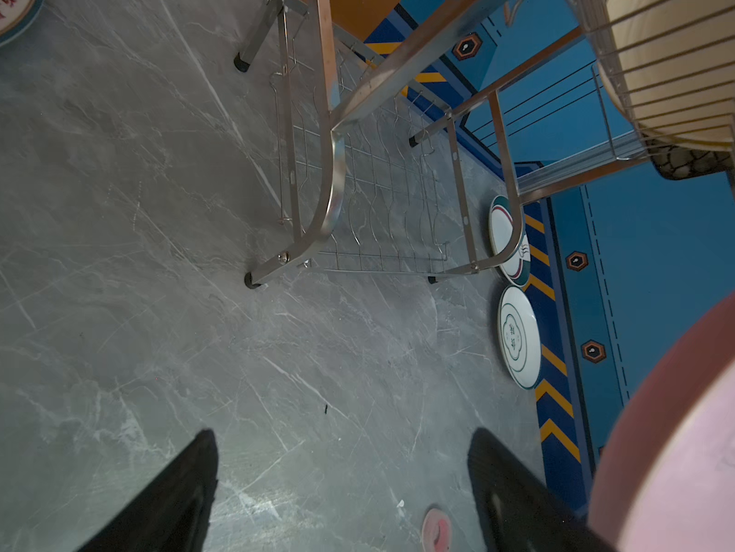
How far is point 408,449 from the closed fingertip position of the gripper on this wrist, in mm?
363

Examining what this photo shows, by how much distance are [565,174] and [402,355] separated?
2.193 feet

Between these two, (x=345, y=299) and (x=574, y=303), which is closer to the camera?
(x=345, y=299)

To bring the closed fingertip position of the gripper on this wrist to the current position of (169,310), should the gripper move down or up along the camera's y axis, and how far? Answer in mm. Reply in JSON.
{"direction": "up", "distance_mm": 23}

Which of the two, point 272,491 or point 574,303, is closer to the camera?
point 272,491

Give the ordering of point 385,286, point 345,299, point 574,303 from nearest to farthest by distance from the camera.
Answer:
1. point 345,299
2. point 385,286
3. point 574,303

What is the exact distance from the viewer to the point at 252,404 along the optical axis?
0.281 meters

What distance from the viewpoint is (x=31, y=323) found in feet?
0.615

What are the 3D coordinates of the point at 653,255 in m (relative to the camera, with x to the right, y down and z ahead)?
(0.592, -0.042, 0.688)

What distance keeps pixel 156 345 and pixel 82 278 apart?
0.068 m

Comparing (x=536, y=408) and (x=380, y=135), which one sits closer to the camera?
(x=380, y=135)

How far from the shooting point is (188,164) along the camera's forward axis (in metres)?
0.275

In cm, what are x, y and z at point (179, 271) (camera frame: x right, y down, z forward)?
(-16.3, -0.4, 25.5)

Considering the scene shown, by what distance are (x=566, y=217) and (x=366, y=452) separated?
0.750m

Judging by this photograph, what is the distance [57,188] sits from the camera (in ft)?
0.679

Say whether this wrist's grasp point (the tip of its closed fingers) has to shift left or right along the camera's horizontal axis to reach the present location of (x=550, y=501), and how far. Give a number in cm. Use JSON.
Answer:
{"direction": "right", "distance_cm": 4.7}

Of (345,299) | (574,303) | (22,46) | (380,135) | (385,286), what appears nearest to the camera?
(22,46)

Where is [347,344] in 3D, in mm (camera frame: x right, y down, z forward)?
(-26, 76, 372)

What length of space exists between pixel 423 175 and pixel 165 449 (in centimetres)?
51.5

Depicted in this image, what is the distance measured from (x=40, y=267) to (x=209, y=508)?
0.219m

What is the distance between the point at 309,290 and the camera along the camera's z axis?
0.346 m

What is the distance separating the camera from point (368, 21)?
1.548ft

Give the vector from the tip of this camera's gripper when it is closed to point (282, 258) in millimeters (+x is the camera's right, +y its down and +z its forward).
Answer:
(-60, -62, 142)

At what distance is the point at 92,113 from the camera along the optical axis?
0.750 feet

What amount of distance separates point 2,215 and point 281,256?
0.595ft

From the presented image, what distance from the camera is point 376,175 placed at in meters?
0.467

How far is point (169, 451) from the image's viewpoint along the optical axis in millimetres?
230
